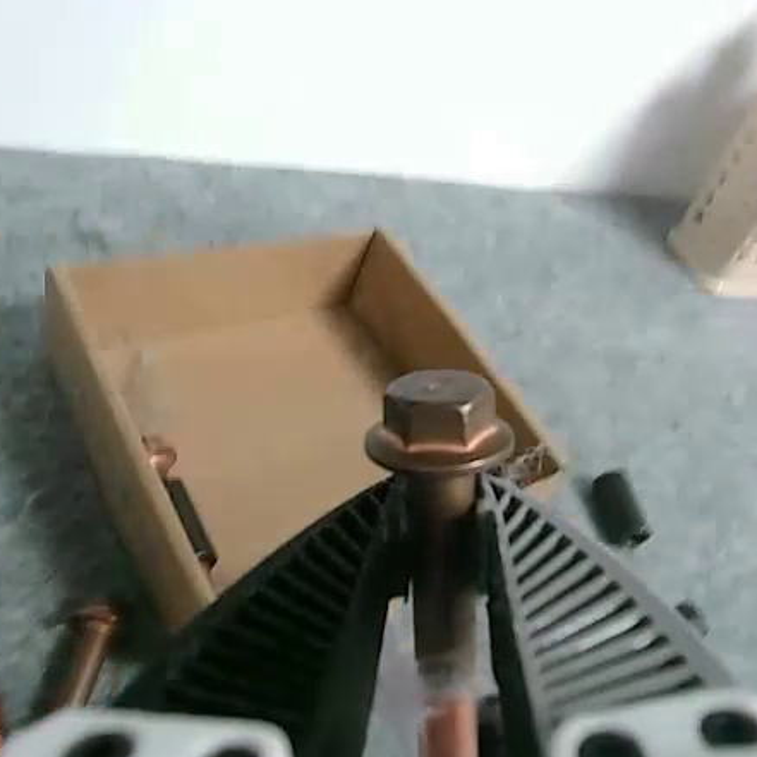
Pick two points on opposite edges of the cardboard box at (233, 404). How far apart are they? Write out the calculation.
Real span ≈ 15.9 cm
Edges: (92, 456), (456, 322)
Apparent span = √((456 - 92)² + (456 - 322)²) = 388 px
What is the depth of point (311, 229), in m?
0.455
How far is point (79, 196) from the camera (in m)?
0.402
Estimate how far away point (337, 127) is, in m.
0.481
